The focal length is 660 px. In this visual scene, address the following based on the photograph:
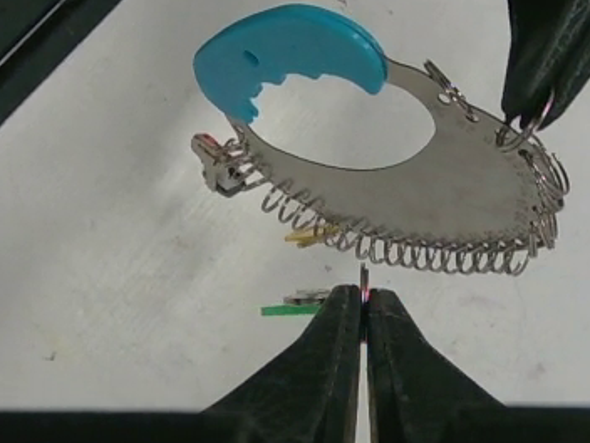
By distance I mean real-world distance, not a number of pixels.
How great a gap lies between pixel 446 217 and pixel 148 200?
25.9 cm

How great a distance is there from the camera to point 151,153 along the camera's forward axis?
17.41 inches

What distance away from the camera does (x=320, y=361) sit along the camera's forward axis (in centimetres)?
9.9

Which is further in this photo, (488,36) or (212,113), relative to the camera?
(488,36)

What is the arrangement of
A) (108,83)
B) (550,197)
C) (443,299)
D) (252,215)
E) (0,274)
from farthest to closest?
(443,299) > (252,215) > (108,83) > (0,274) > (550,197)

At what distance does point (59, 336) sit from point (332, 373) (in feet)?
1.170

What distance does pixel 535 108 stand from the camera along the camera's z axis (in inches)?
6.77

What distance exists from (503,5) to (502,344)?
0.293 metres

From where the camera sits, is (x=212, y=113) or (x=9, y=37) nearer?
(x=9, y=37)

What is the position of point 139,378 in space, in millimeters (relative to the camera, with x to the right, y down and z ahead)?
(-97, 100, 433)

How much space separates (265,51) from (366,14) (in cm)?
31.3

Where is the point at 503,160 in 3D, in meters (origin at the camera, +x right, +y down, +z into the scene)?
(0.062, -0.018, 0.189)

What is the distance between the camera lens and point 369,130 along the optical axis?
503 millimetres

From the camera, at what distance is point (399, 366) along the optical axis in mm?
96

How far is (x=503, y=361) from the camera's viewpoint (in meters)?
0.543

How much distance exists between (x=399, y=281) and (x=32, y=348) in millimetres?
257

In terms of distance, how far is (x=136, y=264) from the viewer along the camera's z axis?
1.429 feet

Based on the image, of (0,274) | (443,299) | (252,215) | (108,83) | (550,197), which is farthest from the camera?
(443,299)

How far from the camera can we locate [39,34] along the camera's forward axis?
42.3 cm

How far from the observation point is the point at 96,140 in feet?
1.411

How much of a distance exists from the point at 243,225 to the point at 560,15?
1.055 ft

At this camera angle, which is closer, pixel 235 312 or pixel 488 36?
pixel 235 312

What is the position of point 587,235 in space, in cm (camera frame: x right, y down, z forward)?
(27.1, 1.3, 58.3)
